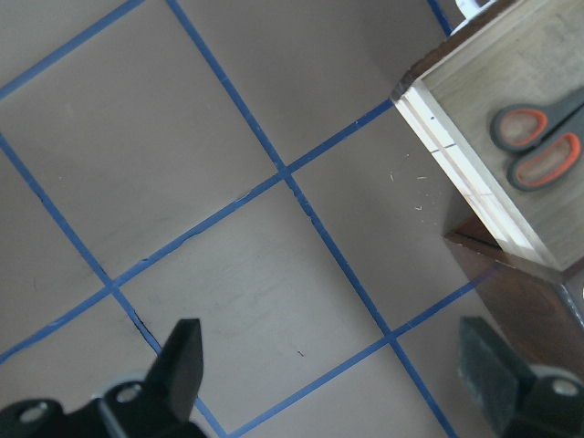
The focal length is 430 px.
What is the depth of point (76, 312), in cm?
49.1
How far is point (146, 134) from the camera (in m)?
0.468
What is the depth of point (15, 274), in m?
0.480
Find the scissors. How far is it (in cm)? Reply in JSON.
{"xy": [548, 131], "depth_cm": 36.6}
